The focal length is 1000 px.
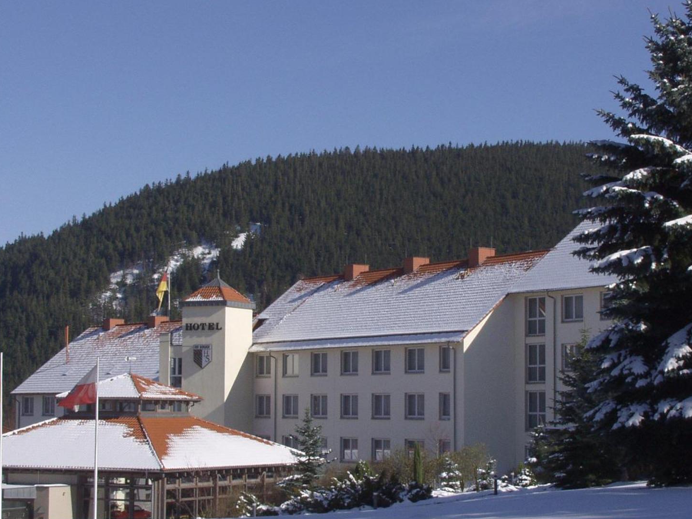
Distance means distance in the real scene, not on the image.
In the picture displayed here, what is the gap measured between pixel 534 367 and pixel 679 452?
32.1 metres

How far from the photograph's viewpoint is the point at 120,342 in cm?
7369

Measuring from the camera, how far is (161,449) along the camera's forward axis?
4205 centimetres

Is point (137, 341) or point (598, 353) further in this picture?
point (137, 341)

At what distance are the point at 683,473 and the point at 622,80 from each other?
26.1ft

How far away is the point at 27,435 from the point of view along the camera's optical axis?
4507 cm

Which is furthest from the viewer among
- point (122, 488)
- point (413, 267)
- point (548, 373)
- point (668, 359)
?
point (413, 267)

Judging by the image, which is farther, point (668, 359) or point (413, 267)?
point (413, 267)

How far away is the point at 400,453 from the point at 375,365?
627 inches

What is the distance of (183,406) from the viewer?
4972 cm

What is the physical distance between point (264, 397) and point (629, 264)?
4429cm

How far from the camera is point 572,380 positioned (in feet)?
101

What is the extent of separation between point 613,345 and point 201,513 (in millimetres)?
25352

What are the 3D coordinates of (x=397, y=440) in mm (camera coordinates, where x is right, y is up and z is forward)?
(2738, -9599, 52686)

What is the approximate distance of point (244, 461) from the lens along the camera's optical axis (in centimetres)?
4267

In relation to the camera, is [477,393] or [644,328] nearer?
[644,328]

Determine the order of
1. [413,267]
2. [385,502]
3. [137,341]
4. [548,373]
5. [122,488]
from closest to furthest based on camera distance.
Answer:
[385,502] < [122,488] < [548,373] < [413,267] < [137,341]

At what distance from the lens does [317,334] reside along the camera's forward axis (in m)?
58.5

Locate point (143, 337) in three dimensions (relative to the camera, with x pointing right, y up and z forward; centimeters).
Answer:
(-1467, -565, 7241)

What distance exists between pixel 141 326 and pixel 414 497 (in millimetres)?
54903

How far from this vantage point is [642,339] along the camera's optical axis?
1944cm

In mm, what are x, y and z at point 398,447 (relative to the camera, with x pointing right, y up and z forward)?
(2287, -8203, 43177)

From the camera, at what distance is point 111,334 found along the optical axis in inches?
2984
